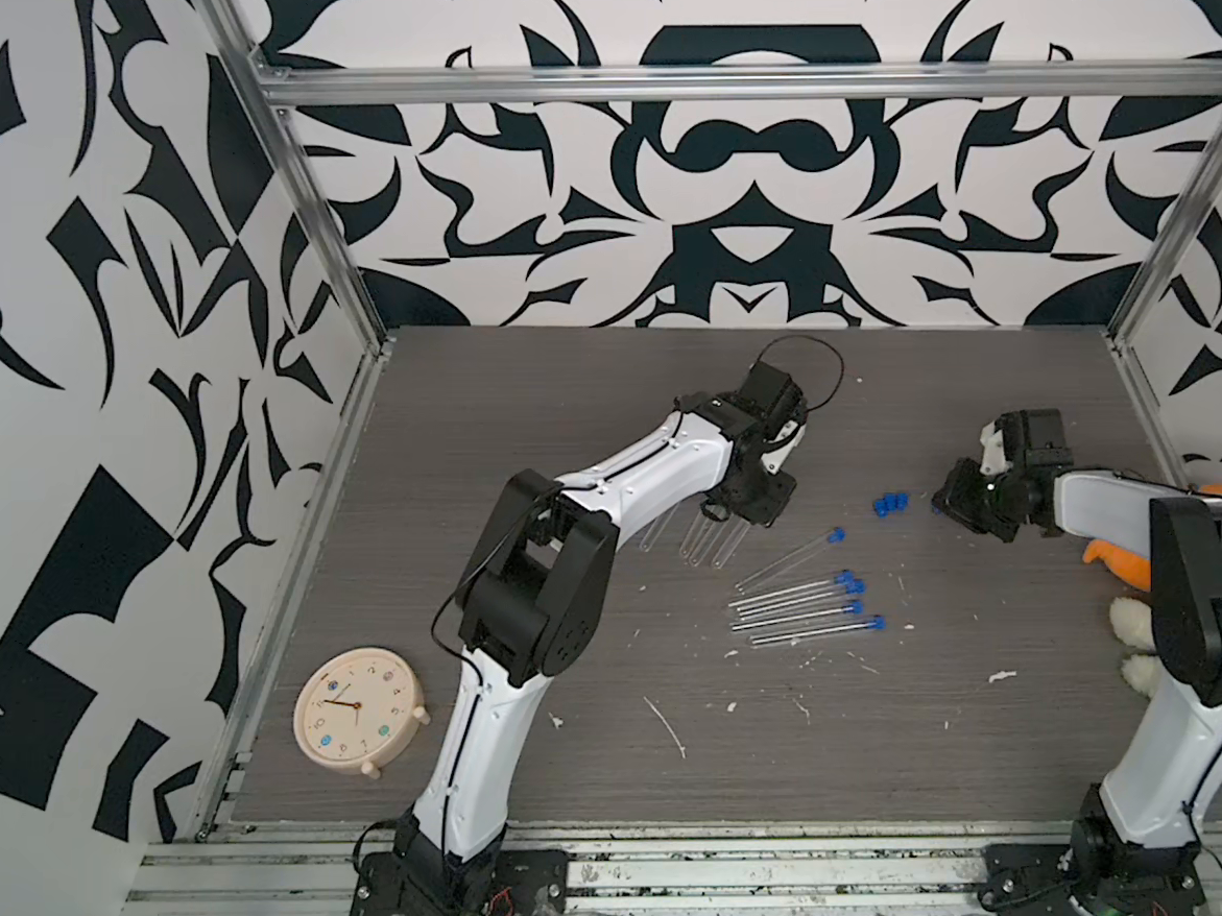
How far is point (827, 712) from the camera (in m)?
0.87
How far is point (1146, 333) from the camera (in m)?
1.25
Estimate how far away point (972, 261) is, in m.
1.21
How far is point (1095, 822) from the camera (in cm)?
68.0
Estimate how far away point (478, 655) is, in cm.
58.4
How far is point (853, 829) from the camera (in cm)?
80.6
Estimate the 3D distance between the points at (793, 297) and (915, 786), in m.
0.73
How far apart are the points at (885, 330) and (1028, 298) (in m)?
0.23
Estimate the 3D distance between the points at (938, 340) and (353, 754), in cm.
96.7
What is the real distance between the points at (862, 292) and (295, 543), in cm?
89.4
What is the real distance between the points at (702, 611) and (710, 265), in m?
0.53
